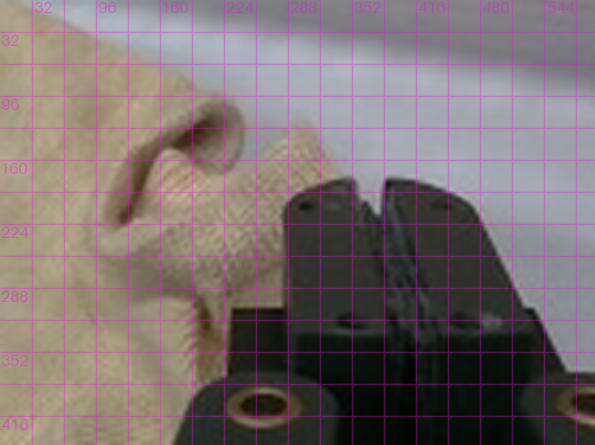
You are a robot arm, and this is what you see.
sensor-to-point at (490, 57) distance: 17.9 cm
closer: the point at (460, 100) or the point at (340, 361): The point at (340, 361)
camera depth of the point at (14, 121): 17.7 cm
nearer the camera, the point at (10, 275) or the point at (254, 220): The point at (254, 220)
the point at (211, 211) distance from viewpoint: 13.0 cm
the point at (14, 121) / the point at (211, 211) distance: 6.6 cm
